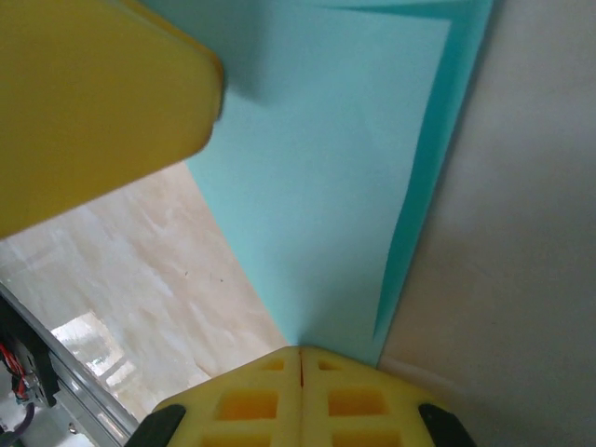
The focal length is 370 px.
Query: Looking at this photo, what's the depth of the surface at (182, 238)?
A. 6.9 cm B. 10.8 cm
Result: B
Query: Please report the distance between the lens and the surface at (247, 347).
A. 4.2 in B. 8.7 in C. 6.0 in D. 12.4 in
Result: A
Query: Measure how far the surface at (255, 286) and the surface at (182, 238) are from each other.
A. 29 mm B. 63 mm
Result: A
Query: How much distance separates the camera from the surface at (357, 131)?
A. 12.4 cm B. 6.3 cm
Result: B
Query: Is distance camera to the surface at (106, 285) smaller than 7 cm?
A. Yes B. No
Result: B
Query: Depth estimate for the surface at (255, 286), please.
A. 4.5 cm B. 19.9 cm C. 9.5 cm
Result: C
